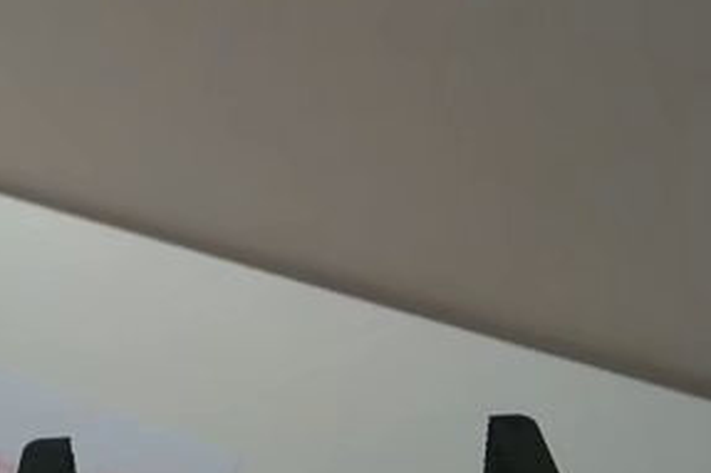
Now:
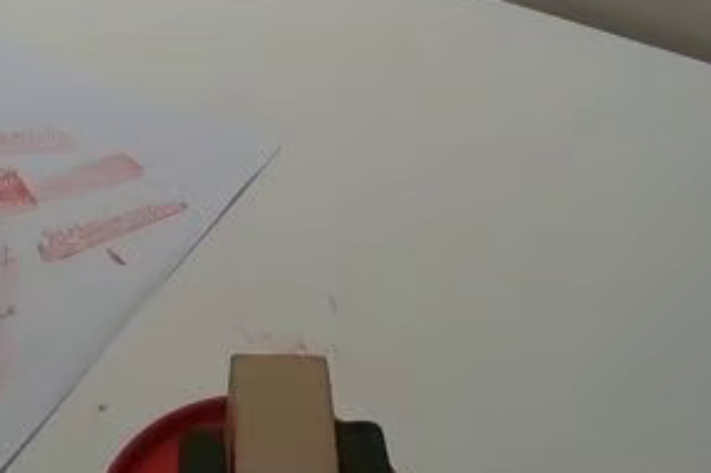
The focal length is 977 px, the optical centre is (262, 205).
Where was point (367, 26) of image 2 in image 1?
[305, 345]
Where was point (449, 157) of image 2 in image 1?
[379, 463]
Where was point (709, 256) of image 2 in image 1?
out of view
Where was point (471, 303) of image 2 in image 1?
out of view
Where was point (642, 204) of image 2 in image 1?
out of view
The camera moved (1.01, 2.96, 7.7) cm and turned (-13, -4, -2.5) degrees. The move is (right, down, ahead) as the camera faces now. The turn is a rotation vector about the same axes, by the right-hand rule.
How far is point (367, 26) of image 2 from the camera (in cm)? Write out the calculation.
Match in image 1: (305, 345)
Lens distortion: small
Corrected for the turn = (305, 345) rotated by (13, 4, 2.5) degrees = (372, 126)
Disparity in y = 126 − 26 = 100 px
Pixels from centre = 126 − 205 = -79 px
Depth = (focal length × move down − pixels from centre × move ahead) ÷ disparity = (977 × 2.96 − (-79) × 7.7) ÷ 100 = (2891.92 − (-608.3)) ÷ 100 = 3500.22 ÷ 100 = 35.0 cm
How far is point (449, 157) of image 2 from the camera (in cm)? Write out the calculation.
Match in image 1: (379, 463)
Lens distortion: small
Corrected for the turn = (379, 463) rotated by (13, 4, 2.5) degrees = (438, 243)
Disparity in y = 243 − 157 = 86 px
Pixels from centre = 243 − 205 = 38 px
Depth = (focal length × move down − pixels from centre × move ahead) ÷ disparity = (977 × 2.96 − 38 × 7.7) ÷ 86 = (2891.92 − 292.6) ÷ 86 = 2599.32 ÷ 86 = 30.2 cm
